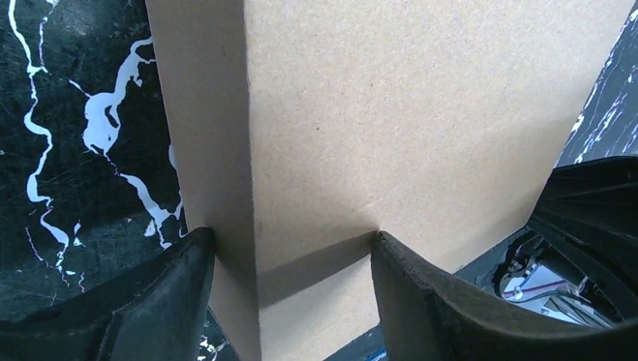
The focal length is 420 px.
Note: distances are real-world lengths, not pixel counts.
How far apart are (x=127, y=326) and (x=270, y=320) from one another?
0.065 metres

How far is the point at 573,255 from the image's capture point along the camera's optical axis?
241 millimetres

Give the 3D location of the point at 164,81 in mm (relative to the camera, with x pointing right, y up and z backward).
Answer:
(-46, 30, -123)

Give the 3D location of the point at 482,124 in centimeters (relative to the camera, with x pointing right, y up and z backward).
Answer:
(5.7, 2.0, -15.0)

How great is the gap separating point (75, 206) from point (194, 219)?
0.040 meters

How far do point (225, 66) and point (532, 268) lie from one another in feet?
1.831

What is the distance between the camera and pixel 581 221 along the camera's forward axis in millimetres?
230

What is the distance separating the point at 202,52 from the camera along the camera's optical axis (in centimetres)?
9.3

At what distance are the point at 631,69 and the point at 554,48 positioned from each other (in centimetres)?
35.6

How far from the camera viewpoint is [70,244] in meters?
0.143

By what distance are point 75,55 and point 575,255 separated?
0.258 m

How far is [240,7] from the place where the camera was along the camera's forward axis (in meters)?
0.074

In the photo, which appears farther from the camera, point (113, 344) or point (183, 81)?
point (183, 81)

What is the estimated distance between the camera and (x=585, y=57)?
0.574ft

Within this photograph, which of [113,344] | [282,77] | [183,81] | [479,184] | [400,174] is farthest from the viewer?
[479,184]

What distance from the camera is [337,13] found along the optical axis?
0.281 ft

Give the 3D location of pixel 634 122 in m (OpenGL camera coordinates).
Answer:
(0.394, 0.072, -0.539)

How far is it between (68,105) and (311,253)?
3.33 inches

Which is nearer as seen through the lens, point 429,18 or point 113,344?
point 113,344

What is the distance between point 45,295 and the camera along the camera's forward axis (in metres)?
0.147

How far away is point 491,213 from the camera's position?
20.2 centimetres

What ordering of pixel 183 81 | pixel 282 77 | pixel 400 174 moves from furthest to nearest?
pixel 400 174 → pixel 183 81 → pixel 282 77

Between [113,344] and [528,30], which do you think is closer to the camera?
[113,344]
